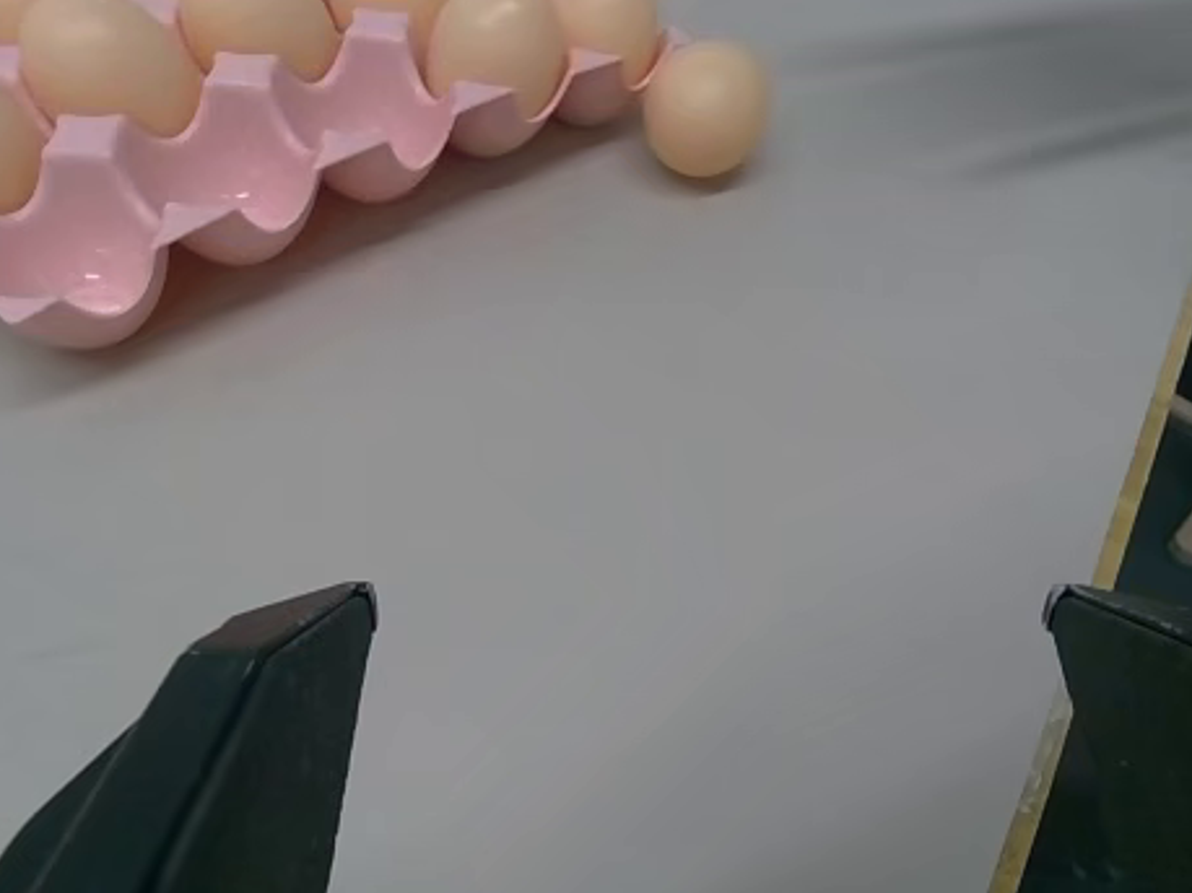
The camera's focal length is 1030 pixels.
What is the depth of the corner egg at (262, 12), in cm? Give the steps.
True span: about 3.9 cm
Endpoints: (180, 3), (330, 21)
Apparent span = sqrt((330 - 180)^2 + (21 - 3)^2) = 151 px
Distance from the camera = focal length * true span / apparent span = 1030 * 3.9 / 151 = 26.6 cm
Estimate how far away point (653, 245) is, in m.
0.295
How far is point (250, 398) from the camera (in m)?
0.241
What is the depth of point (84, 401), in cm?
23.6
